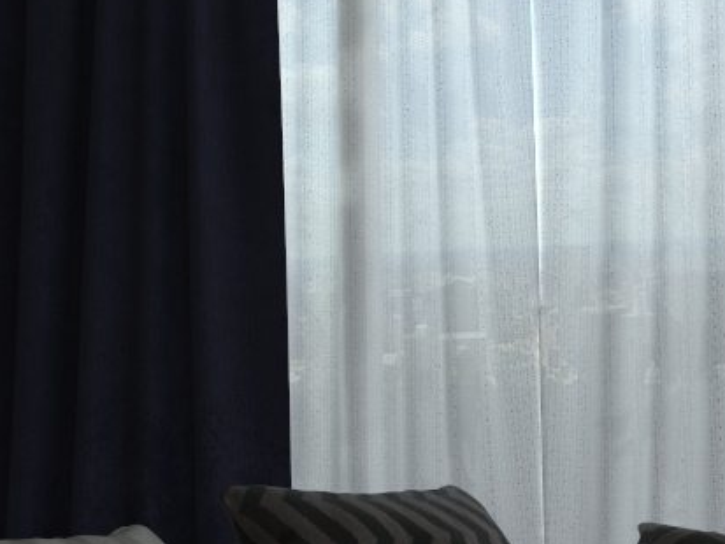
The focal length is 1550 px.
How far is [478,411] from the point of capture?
141 inches

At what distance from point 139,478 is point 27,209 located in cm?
73

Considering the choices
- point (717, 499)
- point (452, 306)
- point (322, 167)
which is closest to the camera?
point (717, 499)

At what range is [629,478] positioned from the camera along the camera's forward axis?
135 inches

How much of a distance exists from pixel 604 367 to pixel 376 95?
2.88 ft

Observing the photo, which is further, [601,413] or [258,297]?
[258,297]

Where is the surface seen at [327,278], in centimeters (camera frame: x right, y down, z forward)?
(-8, 2, 376)

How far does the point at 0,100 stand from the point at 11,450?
902 mm

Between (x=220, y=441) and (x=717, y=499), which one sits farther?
(x=220, y=441)

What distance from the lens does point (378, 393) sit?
3.65 m

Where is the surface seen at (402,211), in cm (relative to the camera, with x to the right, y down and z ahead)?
(10, -14, 367)

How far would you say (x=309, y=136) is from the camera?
3.78 meters

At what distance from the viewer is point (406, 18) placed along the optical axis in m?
3.72

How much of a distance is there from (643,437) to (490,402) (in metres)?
0.36

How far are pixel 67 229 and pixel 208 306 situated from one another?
466 mm

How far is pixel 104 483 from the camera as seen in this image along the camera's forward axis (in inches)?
148

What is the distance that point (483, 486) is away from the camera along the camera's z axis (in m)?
3.54

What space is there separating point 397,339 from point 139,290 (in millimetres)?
647

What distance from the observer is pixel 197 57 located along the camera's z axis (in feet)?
12.4

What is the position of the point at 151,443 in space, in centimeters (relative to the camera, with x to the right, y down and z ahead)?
(-51, 41, 373)

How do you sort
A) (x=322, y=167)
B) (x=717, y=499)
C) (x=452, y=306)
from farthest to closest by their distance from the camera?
1. (x=322, y=167)
2. (x=452, y=306)
3. (x=717, y=499)

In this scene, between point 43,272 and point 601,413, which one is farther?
point 43,272

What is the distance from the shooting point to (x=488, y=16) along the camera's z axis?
3.68 m
